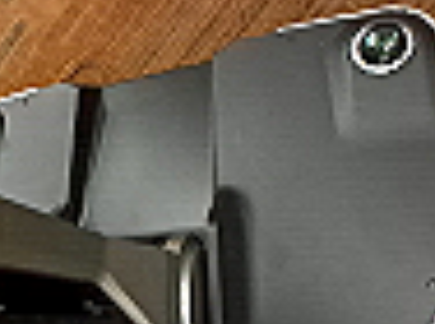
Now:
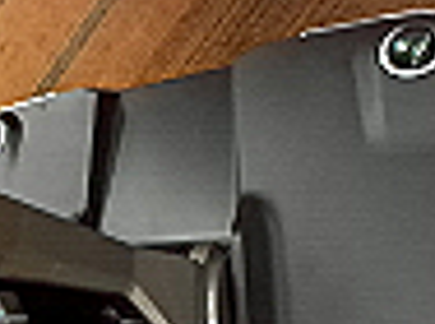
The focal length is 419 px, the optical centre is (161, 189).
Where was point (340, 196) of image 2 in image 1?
[312, 189]
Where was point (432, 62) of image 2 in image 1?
[400, 57]
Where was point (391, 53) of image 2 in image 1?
[362, 48]
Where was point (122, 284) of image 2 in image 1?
[93, 272]
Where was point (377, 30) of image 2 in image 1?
[350, 25]
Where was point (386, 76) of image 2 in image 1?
[357, 71]
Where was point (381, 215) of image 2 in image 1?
[351, 206]
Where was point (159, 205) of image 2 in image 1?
[139, 199]
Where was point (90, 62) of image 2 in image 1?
[74, 57]
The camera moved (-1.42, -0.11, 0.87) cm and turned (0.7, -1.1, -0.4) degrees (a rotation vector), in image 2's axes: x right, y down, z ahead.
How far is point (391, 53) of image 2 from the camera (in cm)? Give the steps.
Match in image 1: (362, 48)
Lens distortion: small
Corrected for the turn = (362, 48) rotated by (-0.7, 1.1, 0.4) degrees = (372, 54)
Shift in x = 372 − 391 = -19 px
Pixels from centre = 372 − 161 = 211 px
Depth = (focal length × move right − pixels from centre × move ahead) ÷ shift = (419 × (-1.42) − 211 × 0.87) ÷ (-19) = (-594.98 − 183.57) ÷ (-19) = -778.55 ÷ (-19) = 41.0 cm
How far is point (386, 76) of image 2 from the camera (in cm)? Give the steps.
Match in image 1: (357, 71)
Lens distortion: small
Corrected for the turn = (357, 71) rotated by (-0.7, 1.1, 0.4) degrees = (367, 77)
Shift in x = 367 − 386 = -19 px
Pixels from centre = 367 − 161 = 206 px
Depth = (focal length × move right − pixels from centre × move ahead) ÷ shift = (419 × (-1.42) − 206 × 0.87) ÷ (-19) = (-594.98 − 179.22) ÷ (-19) = -774.2 ÷ (-19) = 40.7 cm
